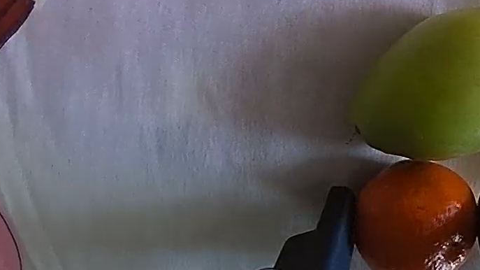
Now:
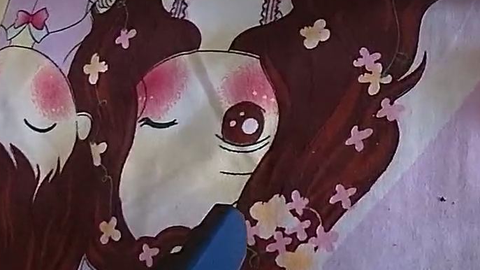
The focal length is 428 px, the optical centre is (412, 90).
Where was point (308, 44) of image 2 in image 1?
out of view
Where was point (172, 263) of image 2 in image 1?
on the gripper
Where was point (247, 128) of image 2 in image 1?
out of view
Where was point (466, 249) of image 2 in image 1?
out of view
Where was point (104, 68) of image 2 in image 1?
out of view
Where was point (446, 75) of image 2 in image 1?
out of view
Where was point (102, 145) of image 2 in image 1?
out of view
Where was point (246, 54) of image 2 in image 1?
out of view
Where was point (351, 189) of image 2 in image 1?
out of view
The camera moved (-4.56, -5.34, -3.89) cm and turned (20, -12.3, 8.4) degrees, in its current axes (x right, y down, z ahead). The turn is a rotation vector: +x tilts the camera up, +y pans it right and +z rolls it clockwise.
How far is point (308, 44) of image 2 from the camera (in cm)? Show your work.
Same point in image 1: out of view, so can't triangulate
Depth ≈ 18.2 cm
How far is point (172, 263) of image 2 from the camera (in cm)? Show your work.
Same point in image 1: it moves with the camera, so can't triangulate
Depth ≈ 7.8 cm
